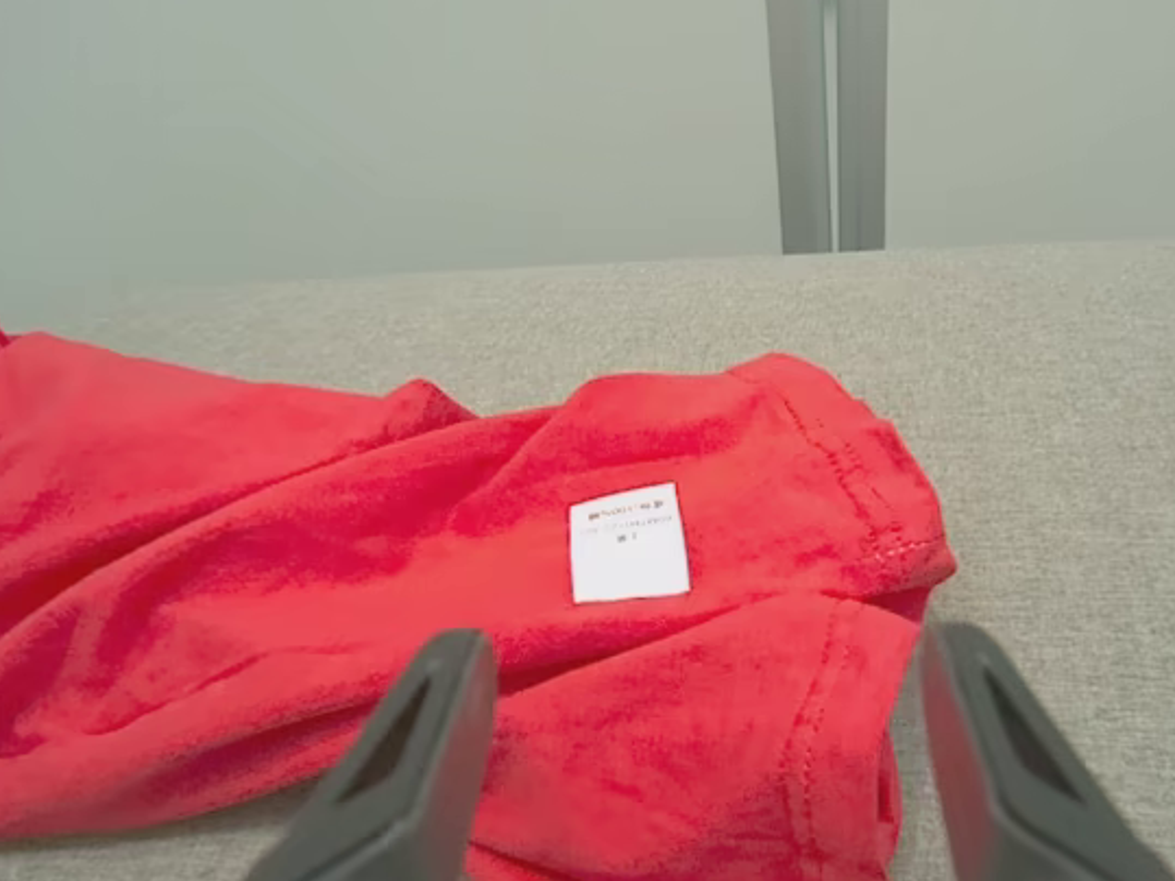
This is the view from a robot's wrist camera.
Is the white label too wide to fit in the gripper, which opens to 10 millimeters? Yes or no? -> yes
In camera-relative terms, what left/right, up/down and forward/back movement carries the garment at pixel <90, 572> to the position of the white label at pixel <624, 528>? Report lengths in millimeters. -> 138 millimeters right, 10 millimeters up, 25 millimeters back
